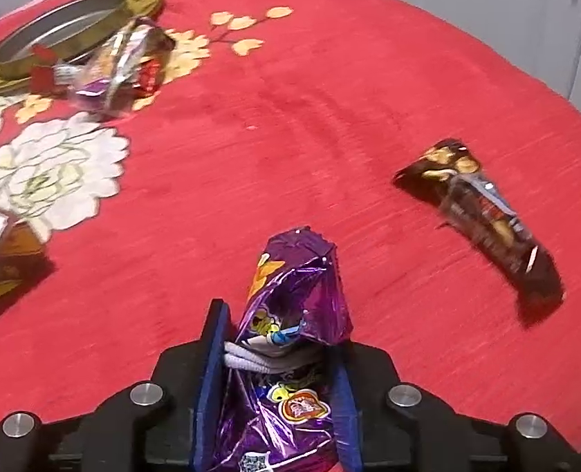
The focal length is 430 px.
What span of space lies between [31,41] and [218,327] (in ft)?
1.281

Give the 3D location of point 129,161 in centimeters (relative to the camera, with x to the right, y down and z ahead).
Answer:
(-7.8, -3.6, 19.4)

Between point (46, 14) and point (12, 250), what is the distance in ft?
1.111

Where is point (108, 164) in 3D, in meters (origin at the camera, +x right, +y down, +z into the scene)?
(-0.089, -0.035, 0.194)

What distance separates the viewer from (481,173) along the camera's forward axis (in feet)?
0.474

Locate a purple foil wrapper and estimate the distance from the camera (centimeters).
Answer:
[285,358], 9.9 centimeters

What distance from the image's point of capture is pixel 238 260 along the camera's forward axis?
0.148m

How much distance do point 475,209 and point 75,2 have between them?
0.424 metres

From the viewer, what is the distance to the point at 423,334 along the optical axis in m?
0.122

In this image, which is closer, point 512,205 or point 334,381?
point 334,381

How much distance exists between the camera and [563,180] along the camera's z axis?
0.149 meters

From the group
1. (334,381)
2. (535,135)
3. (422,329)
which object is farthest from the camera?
(535,135)

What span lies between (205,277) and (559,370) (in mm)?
122

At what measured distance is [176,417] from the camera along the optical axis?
0.076 m

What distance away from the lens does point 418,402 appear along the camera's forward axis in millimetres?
78

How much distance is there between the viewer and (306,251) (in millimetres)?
114

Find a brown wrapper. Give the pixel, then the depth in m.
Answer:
[485, 220], 0.131 m

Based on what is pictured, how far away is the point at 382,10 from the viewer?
0.254 metres
